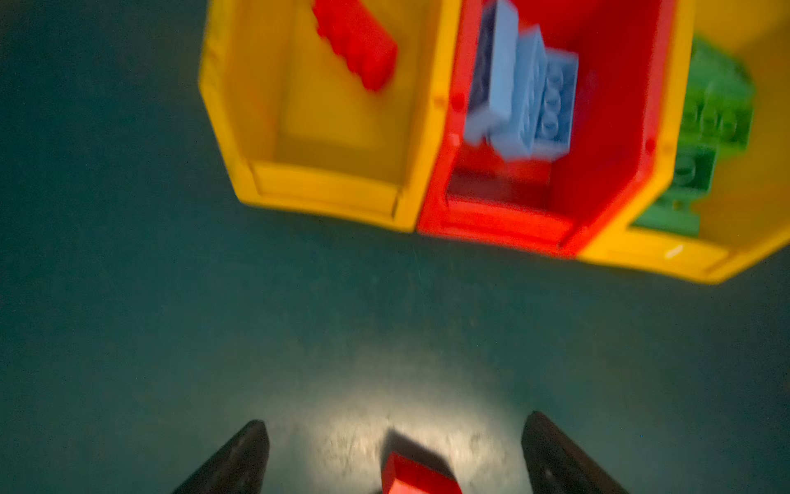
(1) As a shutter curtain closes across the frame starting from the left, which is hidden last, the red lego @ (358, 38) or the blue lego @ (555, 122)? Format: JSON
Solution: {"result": "the blue lego"}
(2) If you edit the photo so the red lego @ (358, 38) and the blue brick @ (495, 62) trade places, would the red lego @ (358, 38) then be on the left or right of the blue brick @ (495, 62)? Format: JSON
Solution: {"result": "right"}
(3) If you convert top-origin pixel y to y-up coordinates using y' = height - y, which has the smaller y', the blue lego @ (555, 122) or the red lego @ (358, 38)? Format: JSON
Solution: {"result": "the blue lego"}
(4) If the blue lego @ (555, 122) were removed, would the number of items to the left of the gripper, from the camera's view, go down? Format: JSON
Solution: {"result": "no"}
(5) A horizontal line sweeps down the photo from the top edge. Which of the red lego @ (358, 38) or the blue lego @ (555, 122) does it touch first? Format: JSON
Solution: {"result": "the red lego"}
